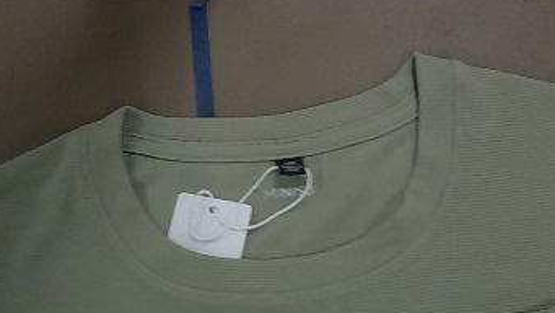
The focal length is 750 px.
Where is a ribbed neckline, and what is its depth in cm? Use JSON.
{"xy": [417, 95], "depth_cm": 41.1}
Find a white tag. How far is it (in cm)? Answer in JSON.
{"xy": [197, 230], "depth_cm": 39.9}
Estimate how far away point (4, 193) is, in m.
0.409
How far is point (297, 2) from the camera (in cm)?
43.3
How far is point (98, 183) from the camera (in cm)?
40.6
